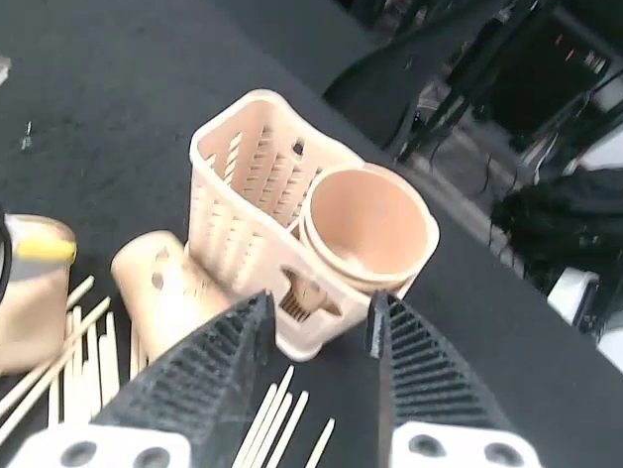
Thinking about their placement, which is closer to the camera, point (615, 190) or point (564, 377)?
point (564, 377)

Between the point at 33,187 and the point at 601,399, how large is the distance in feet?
1.795

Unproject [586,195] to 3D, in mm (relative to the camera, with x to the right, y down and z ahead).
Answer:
(559, -78, 925)

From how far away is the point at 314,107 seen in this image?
0.484m

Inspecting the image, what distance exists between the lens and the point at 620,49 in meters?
1.084

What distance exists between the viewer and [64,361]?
324 millimetres

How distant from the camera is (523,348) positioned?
0.434 meters

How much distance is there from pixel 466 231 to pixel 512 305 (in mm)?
85

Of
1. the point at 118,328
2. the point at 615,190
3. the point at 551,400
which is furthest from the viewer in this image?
the point at 615,190

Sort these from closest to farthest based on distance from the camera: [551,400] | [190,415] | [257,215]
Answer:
[190,415] → [257,215] → [551,400]

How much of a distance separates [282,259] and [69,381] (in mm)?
191

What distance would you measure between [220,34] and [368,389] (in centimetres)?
39.4

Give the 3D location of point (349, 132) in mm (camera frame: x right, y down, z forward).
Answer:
(41, -109, 483)

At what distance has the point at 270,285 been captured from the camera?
28.8 centimetres

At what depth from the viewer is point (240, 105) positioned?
268mm

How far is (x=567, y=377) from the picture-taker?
43.4 centimetres

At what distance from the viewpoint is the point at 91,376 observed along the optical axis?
1.065ft

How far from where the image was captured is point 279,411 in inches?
13.82

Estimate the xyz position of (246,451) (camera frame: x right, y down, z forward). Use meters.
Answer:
(-0.048, 0.159, 0.334)

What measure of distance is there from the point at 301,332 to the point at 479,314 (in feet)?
0.655

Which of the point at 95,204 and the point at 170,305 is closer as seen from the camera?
the point at 170,305

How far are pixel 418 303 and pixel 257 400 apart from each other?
171 mm

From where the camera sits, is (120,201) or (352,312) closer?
(352,312)
